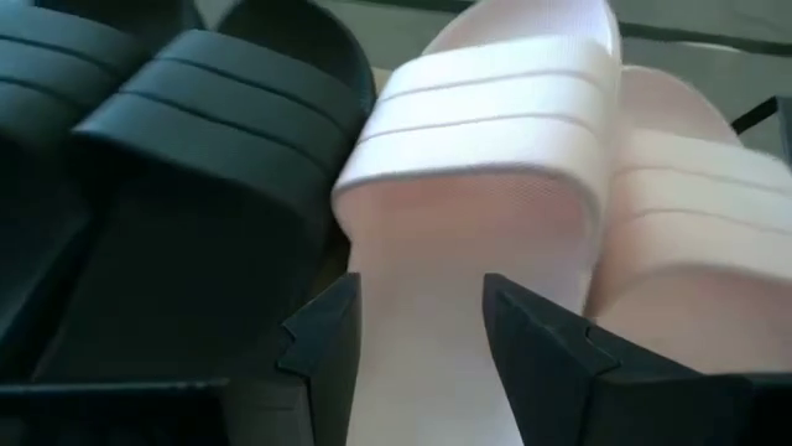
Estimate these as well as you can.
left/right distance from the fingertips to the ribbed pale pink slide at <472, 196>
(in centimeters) That's 1.4 cm right.
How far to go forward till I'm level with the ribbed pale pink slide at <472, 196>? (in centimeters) Looks like 2.7 cm.
